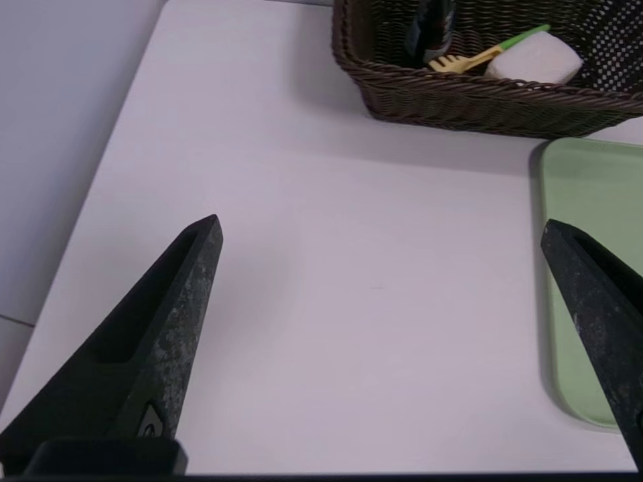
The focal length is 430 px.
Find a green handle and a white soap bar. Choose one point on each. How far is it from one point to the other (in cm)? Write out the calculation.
Green handle: at (523, 35), depth ≈ 44.1 cm
White soap bar: at (540, 61), depth ≈ 42.2 cm
Difference across the image ≈ 3.6 cm
Depth difference = 44.1 − 42.2 = 1.9 cm
Distance = √(difference across the image² + depth difference²) = √(3.6² + 1.9²) = 4.1 cm
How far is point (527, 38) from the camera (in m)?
0.432
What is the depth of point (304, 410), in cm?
33.2
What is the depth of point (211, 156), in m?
0.423
